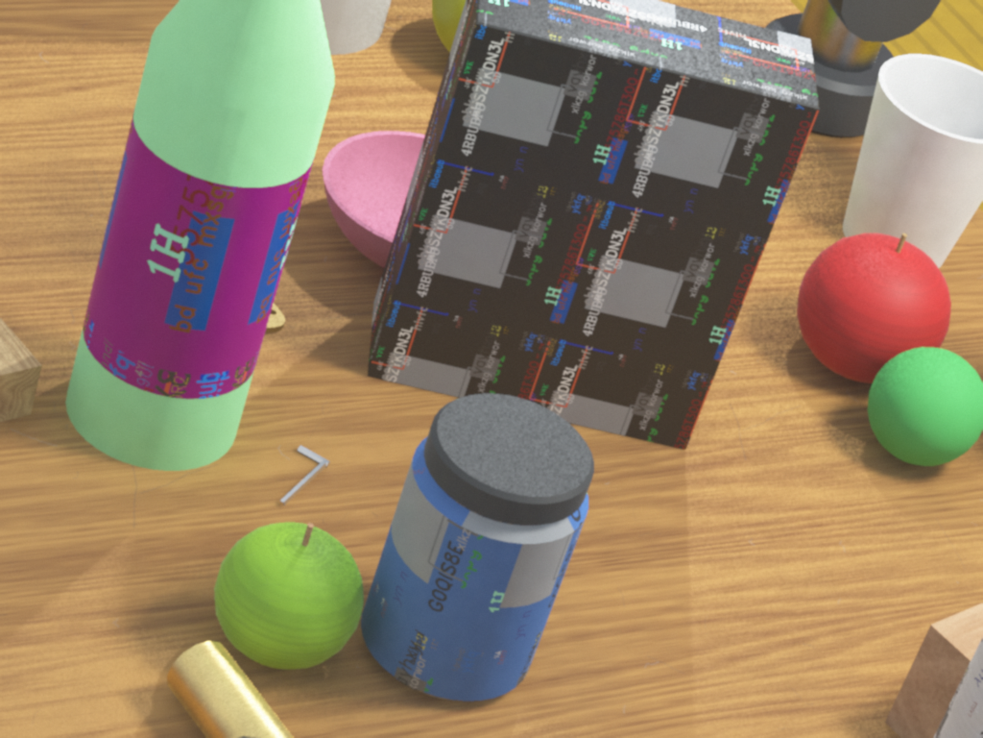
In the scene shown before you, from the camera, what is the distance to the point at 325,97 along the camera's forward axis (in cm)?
122.8

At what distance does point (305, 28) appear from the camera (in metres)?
1.208

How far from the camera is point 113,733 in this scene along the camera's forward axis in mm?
1178

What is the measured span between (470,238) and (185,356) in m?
0.154

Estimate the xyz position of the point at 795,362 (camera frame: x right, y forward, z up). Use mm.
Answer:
(150, 1511, 3)

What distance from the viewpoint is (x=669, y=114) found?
132.0cm

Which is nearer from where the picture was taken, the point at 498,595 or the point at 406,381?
the point at 498,595

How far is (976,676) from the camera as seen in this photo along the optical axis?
1175mm

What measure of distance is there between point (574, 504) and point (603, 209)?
7.74 inches

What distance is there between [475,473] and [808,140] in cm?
56.4

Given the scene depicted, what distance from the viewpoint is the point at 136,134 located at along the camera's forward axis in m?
1.239

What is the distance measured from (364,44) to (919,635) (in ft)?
1.567

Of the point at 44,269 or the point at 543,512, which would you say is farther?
the point at 44,269

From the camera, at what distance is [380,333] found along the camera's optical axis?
1391mm

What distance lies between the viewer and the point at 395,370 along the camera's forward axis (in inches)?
55.22

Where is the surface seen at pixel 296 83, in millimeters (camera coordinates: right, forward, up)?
(-77, 1211, 113)

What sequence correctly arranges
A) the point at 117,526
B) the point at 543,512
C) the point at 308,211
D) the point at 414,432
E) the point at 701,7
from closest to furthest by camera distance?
the point at 543,512
the point at 117,526
the point at 414,432
the point at 308,211
the point at 701,7
